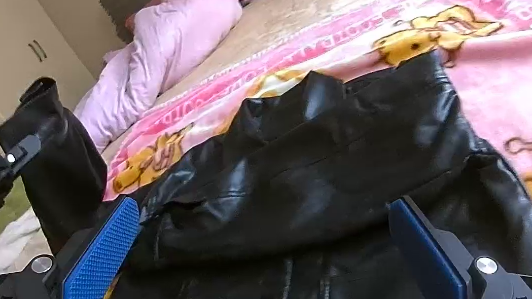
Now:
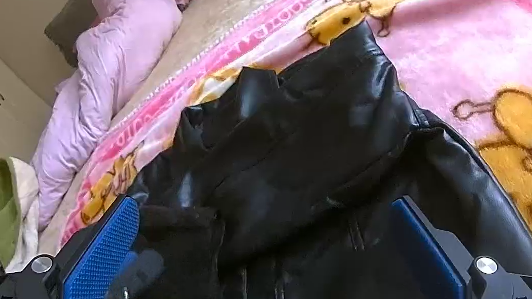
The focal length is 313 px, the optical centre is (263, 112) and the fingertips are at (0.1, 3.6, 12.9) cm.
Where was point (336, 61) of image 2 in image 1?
[406, 81]
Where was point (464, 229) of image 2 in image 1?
[506, 247]
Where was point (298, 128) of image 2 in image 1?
[362, 137]
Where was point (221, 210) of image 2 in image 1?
[275, 200]
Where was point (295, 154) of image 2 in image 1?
[358, 160]
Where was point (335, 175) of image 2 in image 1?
[395, 184]
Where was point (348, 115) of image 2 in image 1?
[413, 132]
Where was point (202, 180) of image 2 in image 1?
[258, 169]
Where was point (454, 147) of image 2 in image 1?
[505, 175]
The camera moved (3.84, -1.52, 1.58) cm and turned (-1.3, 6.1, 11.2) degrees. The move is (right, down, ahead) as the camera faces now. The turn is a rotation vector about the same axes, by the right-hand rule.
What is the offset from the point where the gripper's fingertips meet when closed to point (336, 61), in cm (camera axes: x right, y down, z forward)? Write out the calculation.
In image 1: (406, 81)
Lens distortion: too large to triangulate
Estimated depth ~ 31.3 cm
Right of the camera ~ 7.5 cm
Down from the camera ~ -5.3 cm
Offset = (right, down, depth) - fingertips = (7.5, -5.3, 31.3) - (0.1, 3.6, 12.9) = (7.4, -8.9, 18.4) cm
Would the fingertips close on that exact spot? no
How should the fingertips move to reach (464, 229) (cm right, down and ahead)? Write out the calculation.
In image 1: (506, 247)
Lens distortion: large, but it has little effect on this depth
With the camera's turn undone = (506, 247) rotated by (1.3, -6.1, -11.2) degrees = (474, 187)
Disparity in y = 187 - 229 = -42 px
Pixels from centre = 187 - 112 = 75 px
Depth = (focal length * move down - pixels from centre * move ahead) / disparity = (313 * (-1.52) - 75 * 1.58) / (-42) = (-475.76 - 118.5) / (-42) = -594.26 / (-42) = 14.1 cm
Right of the camera ~ 11.4 cm
Down from the camera ~ 6.6 cm
Offset = (right, down, depth) - fingertips = (11.4, 6.6, 14.1) - (0.1, 3.6, 12.9) = (11.3, 3.0, 1.2) cm
Would the fingertips close on that exact spot? no
